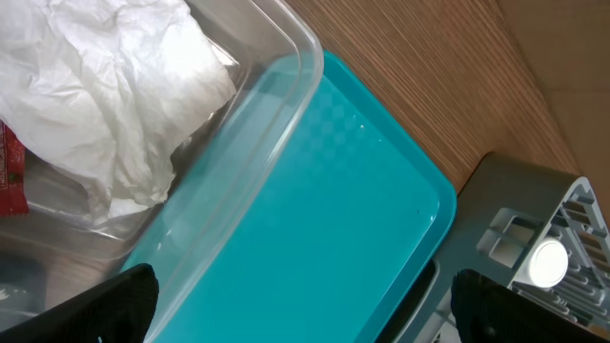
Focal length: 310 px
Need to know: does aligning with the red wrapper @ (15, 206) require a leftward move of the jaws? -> yes
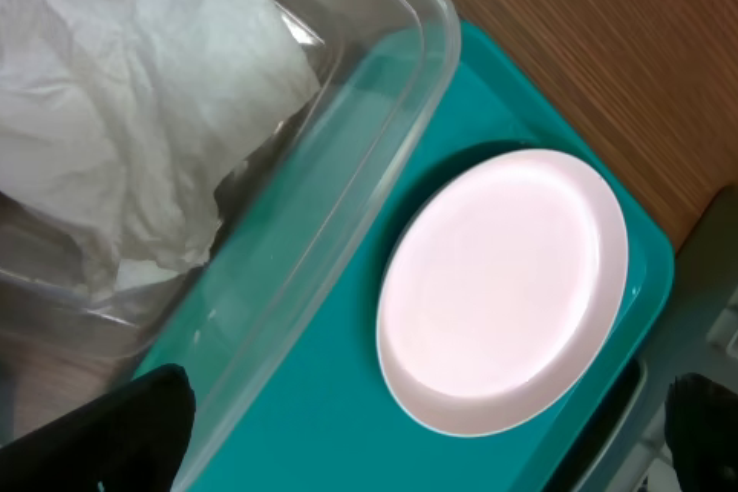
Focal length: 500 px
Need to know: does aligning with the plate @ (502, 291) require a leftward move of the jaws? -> no
